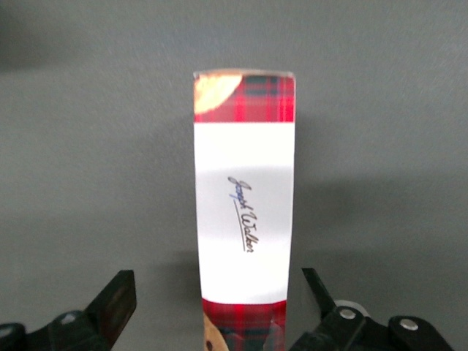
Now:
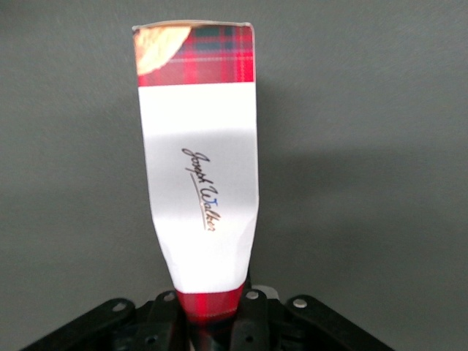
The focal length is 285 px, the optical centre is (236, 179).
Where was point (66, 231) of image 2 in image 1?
[103, 252]
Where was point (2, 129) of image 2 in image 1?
[52, 152]
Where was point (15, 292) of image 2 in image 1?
[51, 313]
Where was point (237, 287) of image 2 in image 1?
moved
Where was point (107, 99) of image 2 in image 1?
[151, 122]
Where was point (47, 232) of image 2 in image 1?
[86, 252]
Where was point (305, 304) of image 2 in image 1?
on the gripper
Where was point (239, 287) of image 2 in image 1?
moved
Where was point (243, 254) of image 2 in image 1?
moved
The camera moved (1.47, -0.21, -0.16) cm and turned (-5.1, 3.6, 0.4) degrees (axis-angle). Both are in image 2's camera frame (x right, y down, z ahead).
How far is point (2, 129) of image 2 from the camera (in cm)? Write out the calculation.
Match in image 1: (52, 152)
Lens distortion: small
With the camera's turn undone = (52, 152) rotated by (5.1, -3.6, -0.4) degrees = (23, 126)
Parallax in x = 23 − 2 = 21 px
Pixels from centre = 23 − 236 = -213 px
Depth = (focal length × move right − pixels from centre × move ahead) ÷ parallax = (285 × 1.47 − (-213) × (-0.16)) ÷ 21 = (418.95 − 34.08) ÷ 21 = 384.87 ÷ 21 = 18.3 cm
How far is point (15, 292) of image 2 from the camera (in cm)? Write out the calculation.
Match in image 1: (51, 313)
Lens distortion: small
With the camera's turn undone = (51, 313) rotated by (5.1, -3.6, -0.4) degrees = (33, 290)
Parallax in x = 33 − 15 = 18 px
Pixels from centre = 33 − 236 = -203 px
Depth = (focal length × move right − pixels from centre × move ahead) ÷ parallax = (285 × 1.47 − (-203) × (-0.16)) ÷ 18 = (418.95 − 32.48) ÷ 18 = 386.47 ÷ 18 = 21.5 cm
